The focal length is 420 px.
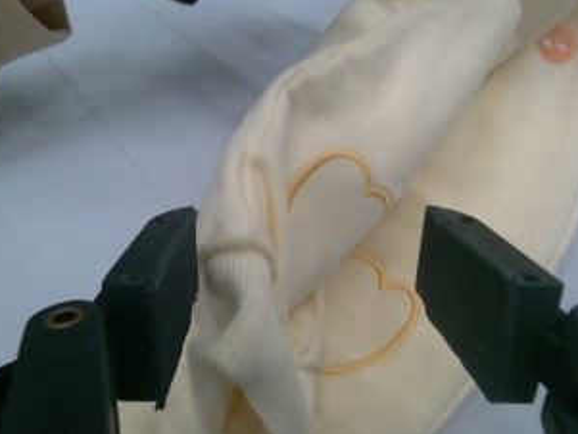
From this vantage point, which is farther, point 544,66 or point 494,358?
point 544,66

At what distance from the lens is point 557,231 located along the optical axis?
0.633 feet

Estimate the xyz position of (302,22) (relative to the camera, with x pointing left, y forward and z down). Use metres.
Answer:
(-0.010, 0.317, -0.149)

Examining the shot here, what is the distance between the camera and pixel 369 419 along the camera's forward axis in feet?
0.523

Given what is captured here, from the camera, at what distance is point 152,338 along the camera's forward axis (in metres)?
0.068

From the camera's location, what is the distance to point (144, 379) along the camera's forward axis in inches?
2.75

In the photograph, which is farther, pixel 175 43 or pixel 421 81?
pixel 175 43

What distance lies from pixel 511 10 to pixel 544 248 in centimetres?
11.7

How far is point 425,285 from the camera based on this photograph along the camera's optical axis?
0.101 m

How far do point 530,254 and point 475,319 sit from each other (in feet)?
0.417

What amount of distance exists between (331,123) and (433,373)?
10.6cm

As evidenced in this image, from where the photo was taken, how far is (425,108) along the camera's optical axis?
184mm

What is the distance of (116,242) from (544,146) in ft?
0.739

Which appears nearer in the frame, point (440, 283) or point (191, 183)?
point (440, 283)

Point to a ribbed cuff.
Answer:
(242, 300)

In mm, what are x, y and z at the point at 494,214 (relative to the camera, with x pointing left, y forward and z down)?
(-94, 195, -1)

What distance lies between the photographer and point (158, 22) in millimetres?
339

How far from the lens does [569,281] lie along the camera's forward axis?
183 millimetres
